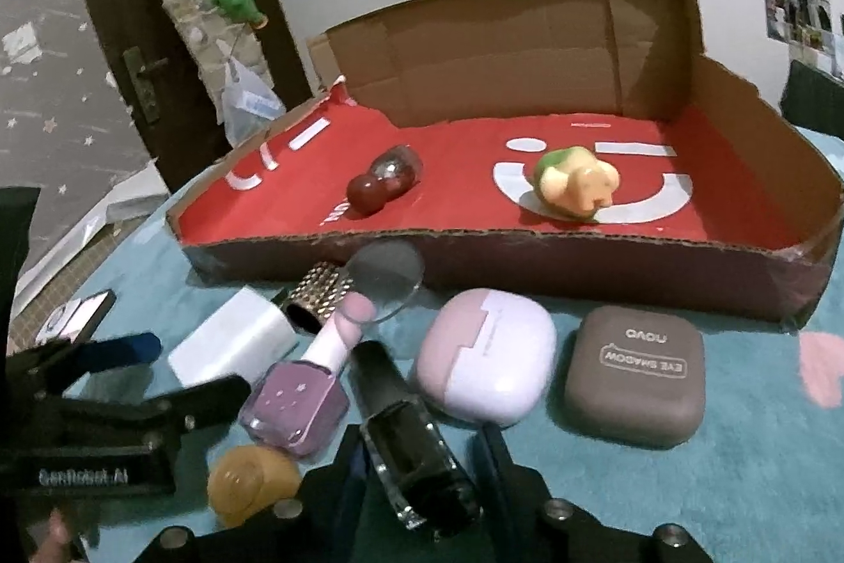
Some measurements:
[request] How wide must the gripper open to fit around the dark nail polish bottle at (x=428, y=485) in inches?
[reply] 0.8 inches
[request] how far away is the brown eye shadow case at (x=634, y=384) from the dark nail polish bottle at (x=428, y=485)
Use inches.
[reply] 2.7 inches
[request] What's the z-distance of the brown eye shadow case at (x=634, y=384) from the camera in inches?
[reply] 4.2 inches
